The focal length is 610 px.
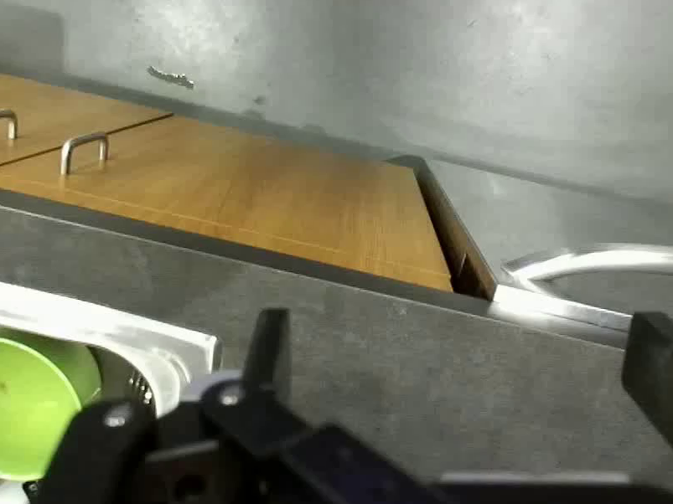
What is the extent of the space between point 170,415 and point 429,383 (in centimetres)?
35.4

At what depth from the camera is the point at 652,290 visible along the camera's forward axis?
58.0 cm

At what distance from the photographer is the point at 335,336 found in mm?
443

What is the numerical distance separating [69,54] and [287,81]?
466 millimetres

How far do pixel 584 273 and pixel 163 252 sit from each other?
14.48 inches

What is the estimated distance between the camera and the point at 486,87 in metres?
1.298

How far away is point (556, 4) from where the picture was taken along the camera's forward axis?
4.085ft

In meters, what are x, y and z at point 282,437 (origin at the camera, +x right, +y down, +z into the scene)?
(-0.009, 0.029, 0.096)

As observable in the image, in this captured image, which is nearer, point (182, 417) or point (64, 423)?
point (182, 417)

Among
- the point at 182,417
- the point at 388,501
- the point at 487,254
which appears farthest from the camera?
the point at 487,254

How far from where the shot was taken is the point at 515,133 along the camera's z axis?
51.97 inches

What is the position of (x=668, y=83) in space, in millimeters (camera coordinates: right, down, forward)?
(688, -350, 1273)

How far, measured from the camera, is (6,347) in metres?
0.583

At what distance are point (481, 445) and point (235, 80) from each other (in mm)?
1057

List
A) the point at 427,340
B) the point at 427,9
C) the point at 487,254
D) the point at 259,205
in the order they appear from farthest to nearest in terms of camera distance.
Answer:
the point at 427,9 → the point at 259,205 → the point at 487,254 → the point at 427,340

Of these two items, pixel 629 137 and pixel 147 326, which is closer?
pixel 147 326

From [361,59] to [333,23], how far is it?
0.093 metres

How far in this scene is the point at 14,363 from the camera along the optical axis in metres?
0.598

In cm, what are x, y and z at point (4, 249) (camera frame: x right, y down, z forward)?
(-23.7, -0.1, 44.4)

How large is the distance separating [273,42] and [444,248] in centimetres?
74.8

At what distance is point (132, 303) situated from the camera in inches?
17.70

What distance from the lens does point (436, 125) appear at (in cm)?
132.6
